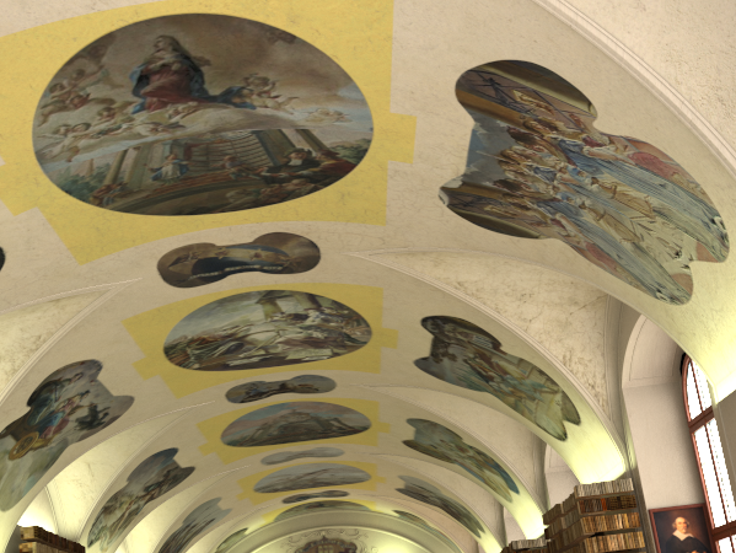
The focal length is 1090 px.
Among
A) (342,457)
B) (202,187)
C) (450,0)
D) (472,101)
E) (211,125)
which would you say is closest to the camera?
(450,0)

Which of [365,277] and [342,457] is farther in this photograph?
[342,457]

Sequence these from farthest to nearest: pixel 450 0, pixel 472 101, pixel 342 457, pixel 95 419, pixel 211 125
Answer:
pixel 342 457 > pixel 95 419 > pixel 211 125 > pixel 472 101 > pixel 450 0

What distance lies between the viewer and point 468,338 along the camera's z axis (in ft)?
60.9

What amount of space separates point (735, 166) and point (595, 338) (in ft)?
24.6

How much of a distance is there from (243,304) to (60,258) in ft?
14.2

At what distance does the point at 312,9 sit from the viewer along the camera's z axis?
10.3 meters

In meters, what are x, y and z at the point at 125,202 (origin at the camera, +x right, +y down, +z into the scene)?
(-3.05, -0.94, 13.62)

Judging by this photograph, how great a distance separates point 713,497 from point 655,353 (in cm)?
229

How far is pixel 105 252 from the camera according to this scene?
580 inches

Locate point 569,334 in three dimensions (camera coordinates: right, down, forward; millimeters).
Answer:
(3123, 919, 17226)

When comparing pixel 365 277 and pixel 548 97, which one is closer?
pixel 548 97

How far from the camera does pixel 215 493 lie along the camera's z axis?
32187mm

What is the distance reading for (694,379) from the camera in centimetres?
1642

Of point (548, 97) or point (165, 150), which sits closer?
point (548, 97)

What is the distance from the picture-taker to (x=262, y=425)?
87.6 ft

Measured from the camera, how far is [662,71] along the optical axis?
32.2ft

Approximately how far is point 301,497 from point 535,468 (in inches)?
595

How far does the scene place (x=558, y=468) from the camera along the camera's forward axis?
24759 mm

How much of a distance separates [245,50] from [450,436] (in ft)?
53.8

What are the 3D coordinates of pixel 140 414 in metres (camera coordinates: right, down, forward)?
(-4.65, 2.83, 21.93)

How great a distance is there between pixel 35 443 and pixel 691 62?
1370cm

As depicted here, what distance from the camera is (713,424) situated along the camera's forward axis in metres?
16.1
